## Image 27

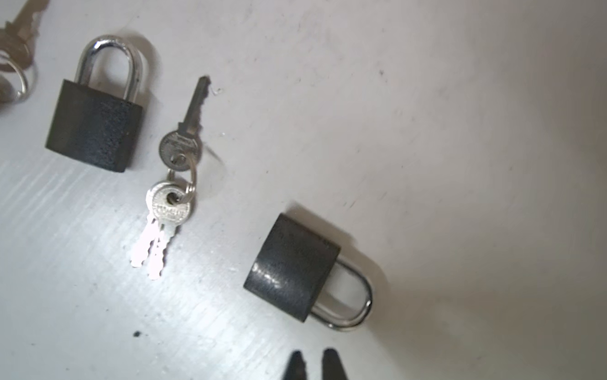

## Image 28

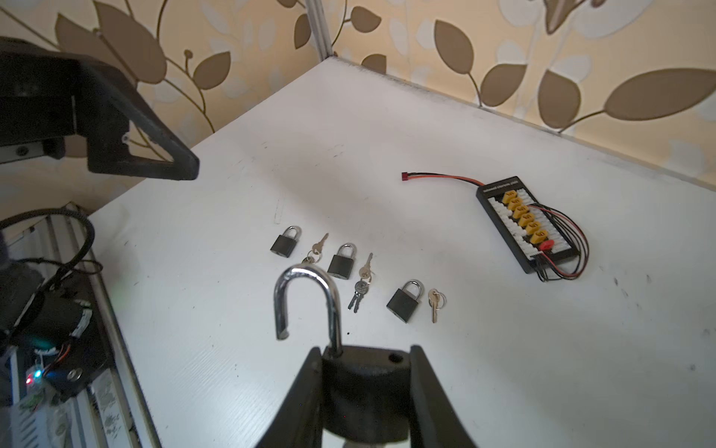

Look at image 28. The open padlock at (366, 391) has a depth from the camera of 7.4 cm.
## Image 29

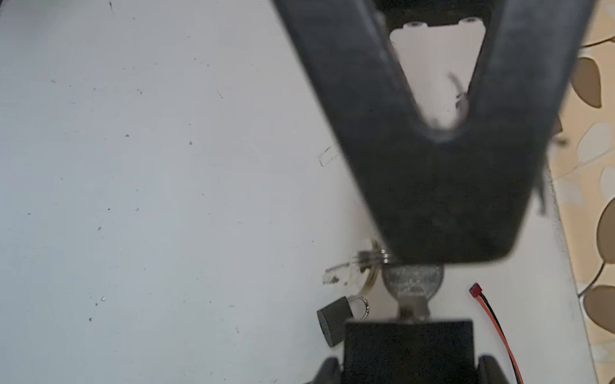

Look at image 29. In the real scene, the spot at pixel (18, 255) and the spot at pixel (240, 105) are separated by 18.8 cm, point to point.
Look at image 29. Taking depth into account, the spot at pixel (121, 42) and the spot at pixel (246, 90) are 10.4 cm apart.
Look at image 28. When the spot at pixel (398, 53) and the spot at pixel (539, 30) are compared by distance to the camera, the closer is the spot at pixel (539, 30).
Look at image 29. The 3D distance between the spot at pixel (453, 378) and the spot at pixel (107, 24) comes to 38.7 cm.
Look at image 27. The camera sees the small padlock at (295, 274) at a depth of 12.1 cm.
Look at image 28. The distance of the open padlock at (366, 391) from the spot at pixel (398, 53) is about 70.9 cm.
